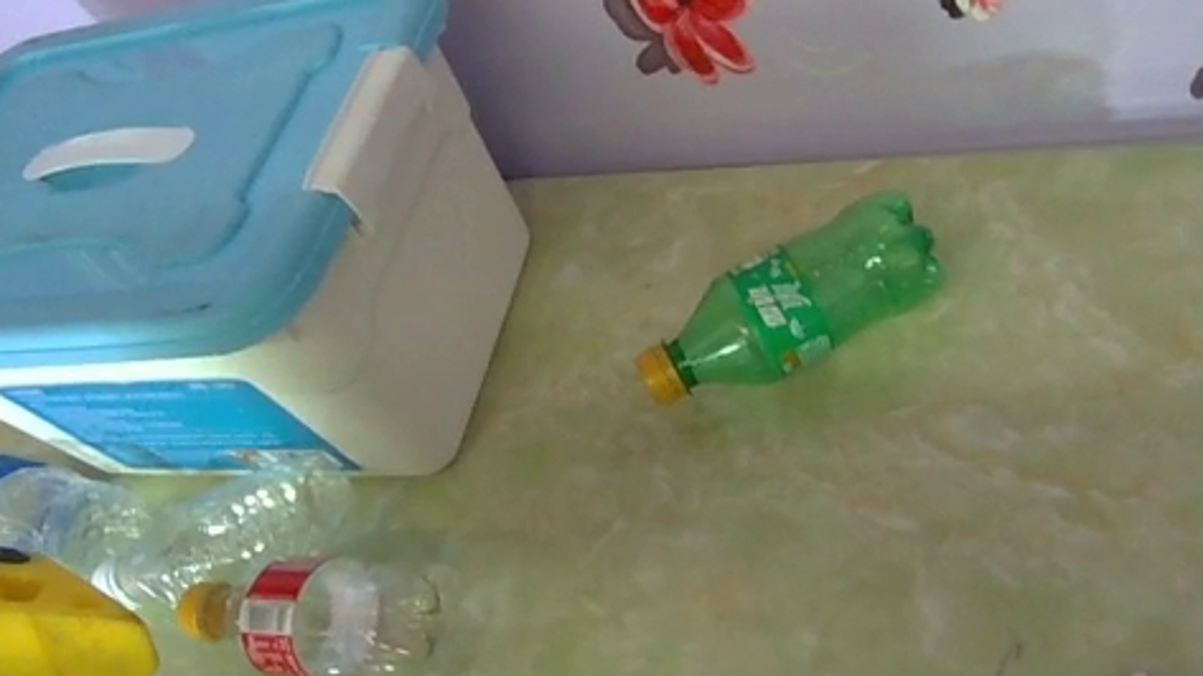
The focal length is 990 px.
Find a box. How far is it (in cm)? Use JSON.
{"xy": [194, 298], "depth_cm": 40.9}
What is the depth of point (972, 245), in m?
0.538
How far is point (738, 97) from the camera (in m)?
0.602
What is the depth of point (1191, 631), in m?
0.400
